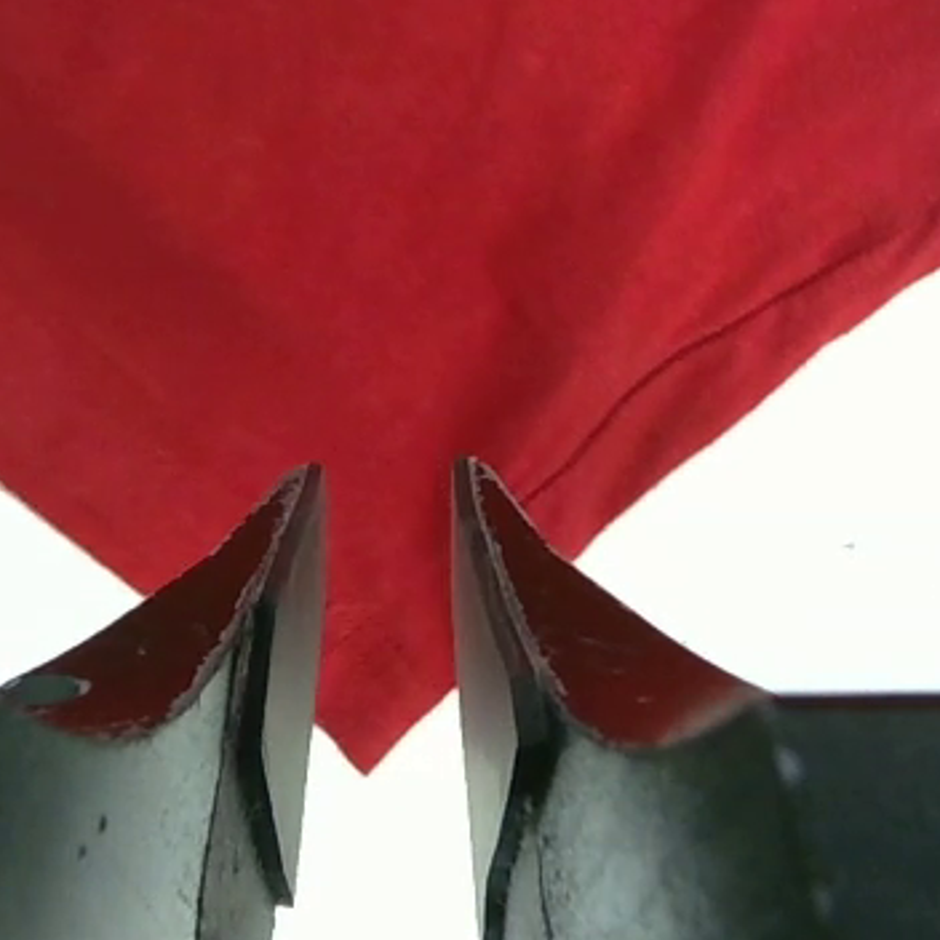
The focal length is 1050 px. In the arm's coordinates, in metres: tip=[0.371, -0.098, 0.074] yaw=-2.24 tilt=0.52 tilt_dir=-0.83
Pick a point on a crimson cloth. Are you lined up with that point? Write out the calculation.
Crimson cloth: at (228, 97)
Where the gripper would land: (356, 340)
Gap right in the image ≈ -0.023 m
Gap up in the image ≈ 0.048 m
Image right, in the arm's axes = (cos(yaw), sin(yaw)) = (cos(-2.24), sin(-2.24)) = (-0.620, -0.784)
Image up, in the arm's axes = (-sin(yaw), cos(yaw)) = (0.784, -0.620)
Move = gap right * image right + gap up * image up = -0.023 * (-0.620, -0.784) + 0.048 * (0.784, -0.620) = (0.052, -0.012) m
Target = tip + move = (0.371, -0.098) + (0.052, -0.012) = (0.423, -0.110) m
Distance to move = sqrt(0.052^2 + (-0.012)^2) = 0.053 m
Lined up (within 0.02 m)? 0.053 >= 0.02, so no
